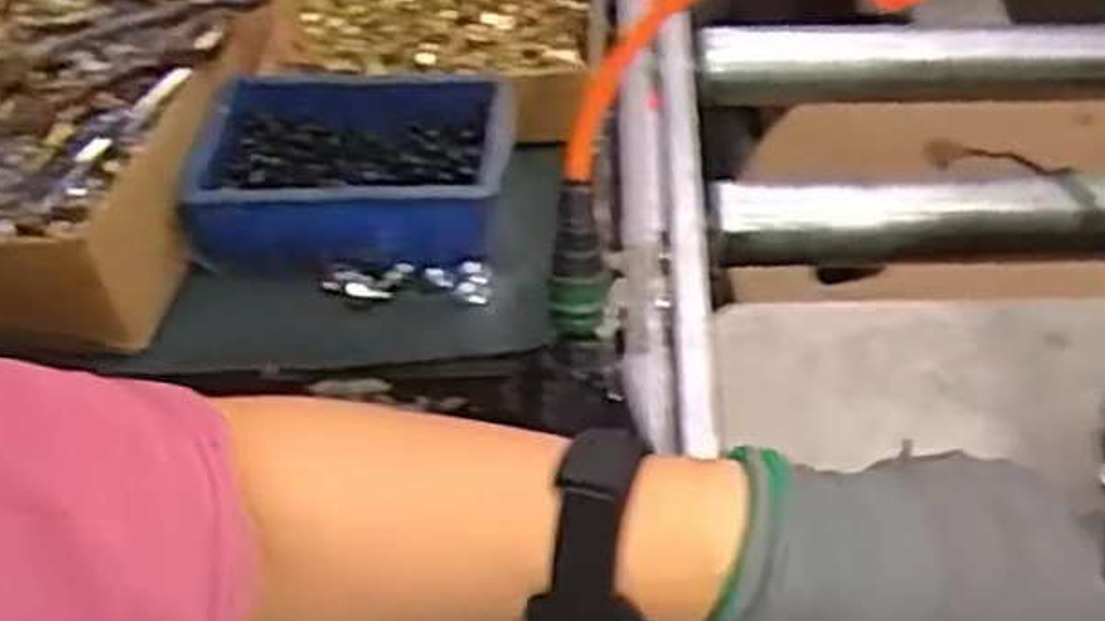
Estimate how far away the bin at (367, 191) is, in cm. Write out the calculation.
Edge pixels: (185, 174), (505, 174)
Real span ~ 15.1 cm
Span in pixels = 505 - 185 = 320 px
Focal length ~ 1210 px
Depth = focal length * real span / span in pixels = 1210 * 15.1 / 320 = 57.1 cm
